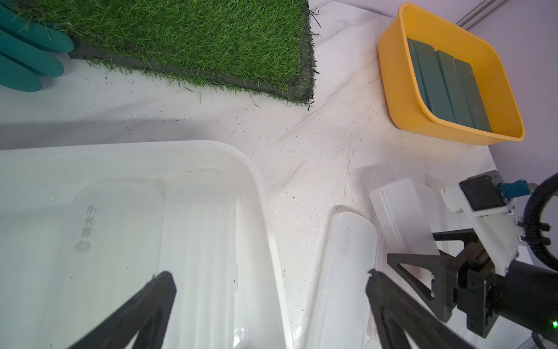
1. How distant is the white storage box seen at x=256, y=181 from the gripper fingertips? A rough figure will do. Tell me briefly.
roughly 11 cm
